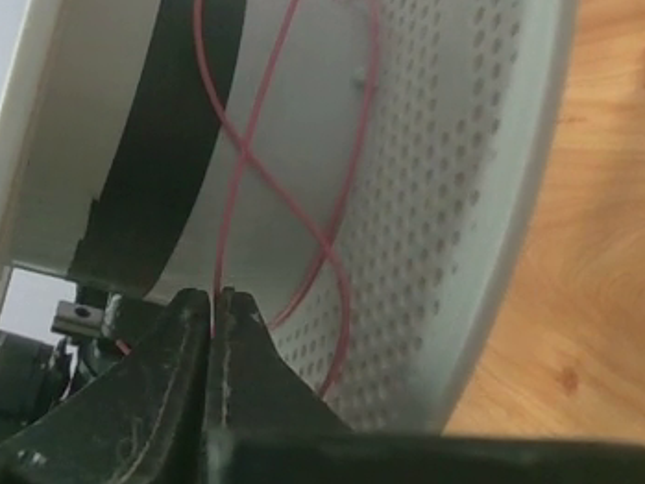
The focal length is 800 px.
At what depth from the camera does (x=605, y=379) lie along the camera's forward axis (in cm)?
38.5

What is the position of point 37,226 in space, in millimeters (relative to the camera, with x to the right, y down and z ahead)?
(-58, -3, 156)

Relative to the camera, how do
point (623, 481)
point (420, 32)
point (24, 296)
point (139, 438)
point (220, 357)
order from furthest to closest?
1. point (24, 296)
2. point (420, 32)
3. point (220, 357)
4. point (139, 438)
5. point (623, 481)

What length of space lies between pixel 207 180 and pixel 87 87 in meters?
0.030

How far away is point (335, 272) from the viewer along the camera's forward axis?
6.05 inches

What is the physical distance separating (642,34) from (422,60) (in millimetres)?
342

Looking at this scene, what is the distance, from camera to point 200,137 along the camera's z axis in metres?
0.156

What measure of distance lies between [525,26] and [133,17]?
0.077 m

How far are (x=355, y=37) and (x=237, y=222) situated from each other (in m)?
0.046

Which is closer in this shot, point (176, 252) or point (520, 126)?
point (520, 126)

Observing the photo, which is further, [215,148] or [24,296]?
[24,296]

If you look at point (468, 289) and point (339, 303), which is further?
point (339, 303)

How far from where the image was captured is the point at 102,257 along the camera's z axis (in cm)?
16.5

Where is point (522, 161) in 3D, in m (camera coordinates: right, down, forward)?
(0.026, -0.011, 0.107)

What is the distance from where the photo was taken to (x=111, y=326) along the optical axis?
28.1 centimetres

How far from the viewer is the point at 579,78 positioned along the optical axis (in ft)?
1.591

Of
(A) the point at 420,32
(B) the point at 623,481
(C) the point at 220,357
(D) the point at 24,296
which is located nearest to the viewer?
(B) the point at 623,481

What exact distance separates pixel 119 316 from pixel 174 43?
143mm

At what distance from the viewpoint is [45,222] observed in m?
0.156

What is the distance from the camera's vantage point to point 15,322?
0.709m

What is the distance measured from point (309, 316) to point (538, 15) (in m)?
0.074

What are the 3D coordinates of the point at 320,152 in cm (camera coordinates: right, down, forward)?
(-0.1, -1.8, 16.1)

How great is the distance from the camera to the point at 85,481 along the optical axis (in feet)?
0.210
